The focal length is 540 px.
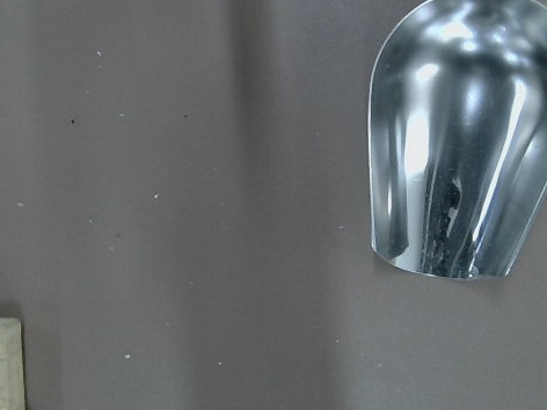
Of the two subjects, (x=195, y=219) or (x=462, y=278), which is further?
(x=195, y=219)

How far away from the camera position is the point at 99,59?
1.057 ft

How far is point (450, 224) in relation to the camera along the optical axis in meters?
0.273

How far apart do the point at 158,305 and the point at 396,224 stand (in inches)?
5.85

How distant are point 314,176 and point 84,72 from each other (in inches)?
6.00

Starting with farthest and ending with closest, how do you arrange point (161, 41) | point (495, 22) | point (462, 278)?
point (161, 41), point (462, 278), point (495, 22)

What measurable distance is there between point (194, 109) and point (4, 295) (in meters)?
0.165

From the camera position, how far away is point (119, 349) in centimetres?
33.1

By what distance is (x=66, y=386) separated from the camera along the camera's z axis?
0.337 m

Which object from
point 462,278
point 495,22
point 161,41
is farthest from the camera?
point 161,41

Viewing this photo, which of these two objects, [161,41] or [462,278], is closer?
[462,278]

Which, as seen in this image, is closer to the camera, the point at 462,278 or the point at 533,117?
the point at 533,117

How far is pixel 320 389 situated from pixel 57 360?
16.0cm

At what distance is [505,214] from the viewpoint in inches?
10.69

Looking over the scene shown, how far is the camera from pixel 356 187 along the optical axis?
0.987 ft

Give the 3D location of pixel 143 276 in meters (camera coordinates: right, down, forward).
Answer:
(-0.077, 0.042, 0.325)

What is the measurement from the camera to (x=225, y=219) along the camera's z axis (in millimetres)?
315

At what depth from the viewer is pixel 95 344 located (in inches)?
13.11

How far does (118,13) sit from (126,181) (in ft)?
0.329

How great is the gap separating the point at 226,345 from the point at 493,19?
22.8cm

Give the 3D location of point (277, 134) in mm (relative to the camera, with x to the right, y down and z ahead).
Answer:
(2, -40, 306)

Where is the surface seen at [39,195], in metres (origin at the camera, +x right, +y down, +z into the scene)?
(-0.141, -0.006, 0.334)

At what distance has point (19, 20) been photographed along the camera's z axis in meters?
0.330
